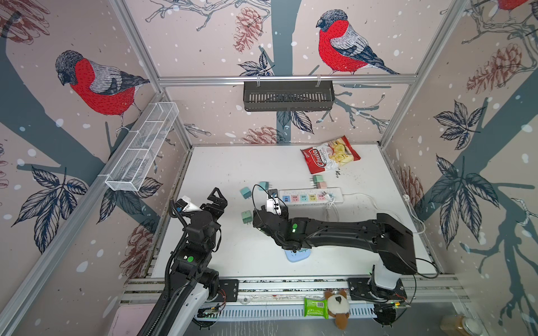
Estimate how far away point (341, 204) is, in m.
0.97
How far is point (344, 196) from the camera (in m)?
0.99
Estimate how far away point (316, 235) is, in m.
0.53
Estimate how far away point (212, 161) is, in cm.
116.2
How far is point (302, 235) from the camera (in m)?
0.55
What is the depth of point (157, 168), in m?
0.98
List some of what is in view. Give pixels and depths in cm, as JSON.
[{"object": "red cassava chips bag", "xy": [331, 154], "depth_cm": 110.5}]
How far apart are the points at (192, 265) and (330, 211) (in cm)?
61.1
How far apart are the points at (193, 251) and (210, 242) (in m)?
0.05
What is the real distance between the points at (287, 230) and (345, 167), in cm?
63.9
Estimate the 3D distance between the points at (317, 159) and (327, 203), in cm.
26.9
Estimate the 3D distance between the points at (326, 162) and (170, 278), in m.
0.86
